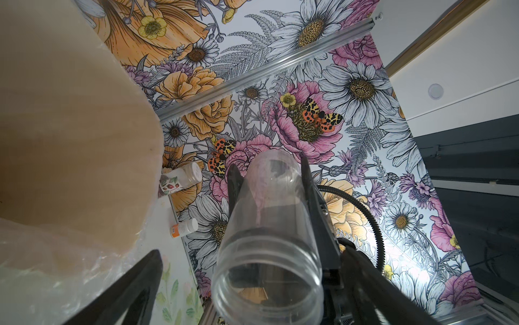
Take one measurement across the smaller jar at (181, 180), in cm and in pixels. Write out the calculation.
True span ≈ 6.5 cm
Edges: (176, 168), (184, 188)
Span in the image = sqrt((184 - 176)^2 + (188 - 168)^2) = 22 px
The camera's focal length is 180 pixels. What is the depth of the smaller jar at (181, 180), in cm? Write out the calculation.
Distance = focal length * true span / span in the image = 180 * 6.5 / 22 = 53.2 cm
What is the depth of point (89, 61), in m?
0.200
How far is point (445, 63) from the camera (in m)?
1.572
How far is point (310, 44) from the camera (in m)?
0.722
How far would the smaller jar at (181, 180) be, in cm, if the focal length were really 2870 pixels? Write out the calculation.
Distance = focal length * true span / span in the image = 2870 * 6.5 / 22 = 848.0 cm
